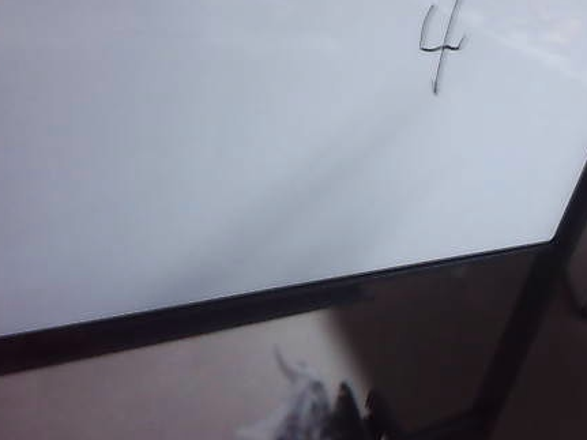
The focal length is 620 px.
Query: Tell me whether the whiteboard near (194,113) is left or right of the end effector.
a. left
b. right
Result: a. left
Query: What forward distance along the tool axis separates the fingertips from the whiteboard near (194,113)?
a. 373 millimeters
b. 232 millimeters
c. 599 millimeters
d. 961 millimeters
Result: a. 373 millimeters
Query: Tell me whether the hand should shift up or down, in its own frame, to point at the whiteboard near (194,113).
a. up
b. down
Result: b. down
